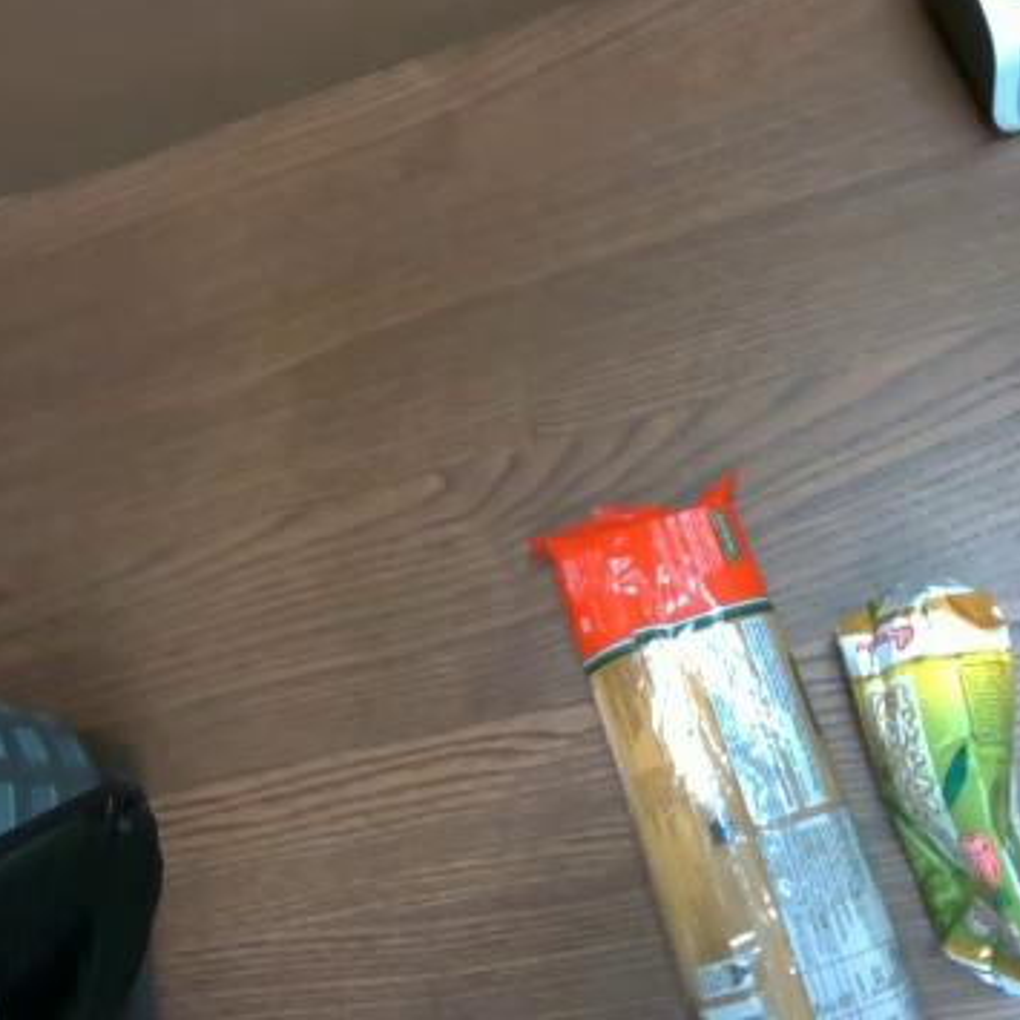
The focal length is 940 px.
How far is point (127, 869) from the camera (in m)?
0.091
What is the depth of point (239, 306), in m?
0.516
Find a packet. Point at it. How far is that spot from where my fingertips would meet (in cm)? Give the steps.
Where the fingertips would meet: pixel (624, 836), depth ≈ 9.5 cm
Packet: pixel (759, 872), depth ≈ 33.7 cm
Forward = object depth − fingertip depth = 33.7 − 9.5 = 24.2 cm
Right of the fingertips ≈ 4.7 cm
Down from the fingertips ≈ 9.9 cm
Distance = √(forward² + right² + down²) = √(24.2² + 4.7² + 9.9²) = 26.6 cm
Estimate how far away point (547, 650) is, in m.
0.419
